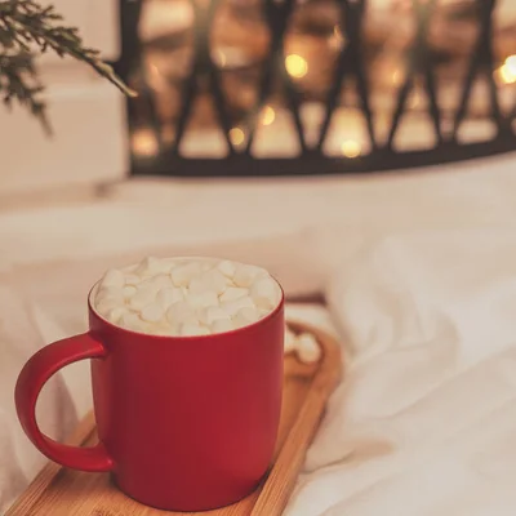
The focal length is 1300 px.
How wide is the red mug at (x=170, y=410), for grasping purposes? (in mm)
About 76 mm, judging by the image.

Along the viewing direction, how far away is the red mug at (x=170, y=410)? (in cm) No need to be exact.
Depth: 57 cm.

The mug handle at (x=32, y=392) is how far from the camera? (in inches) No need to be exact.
Roughly 22 in from the viewpoint.

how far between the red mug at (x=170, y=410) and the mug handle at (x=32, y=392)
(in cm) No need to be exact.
About 6 cm, straight-line.

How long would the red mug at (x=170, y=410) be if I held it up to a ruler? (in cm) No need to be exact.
I'd guess 12 cm.

